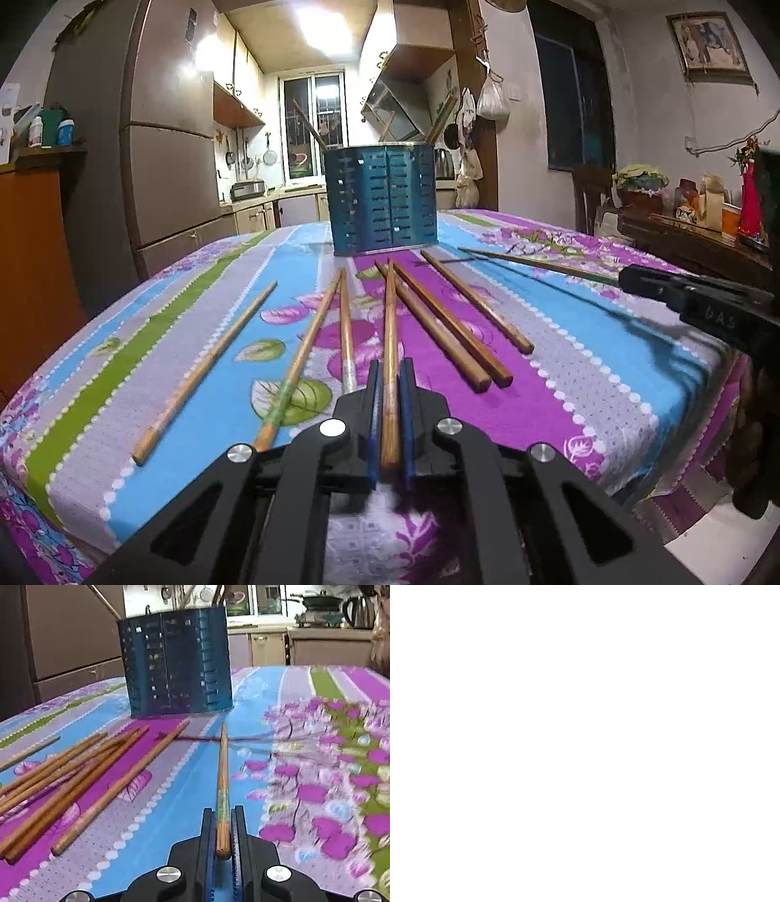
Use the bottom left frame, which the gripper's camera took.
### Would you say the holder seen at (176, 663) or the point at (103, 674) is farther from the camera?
I'd go with the point at (103, 674).

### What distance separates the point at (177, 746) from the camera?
It's 29.4 centimetres away.

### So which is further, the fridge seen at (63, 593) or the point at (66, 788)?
The fridge seen at (63, 593) lies farther out.

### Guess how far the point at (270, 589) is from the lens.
Looks like 313.5 centimetres.

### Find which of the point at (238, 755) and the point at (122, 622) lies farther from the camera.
It's the point at (122, 622).

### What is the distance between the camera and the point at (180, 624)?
The point at (180, 624) sits about 34.7 centimetres away.

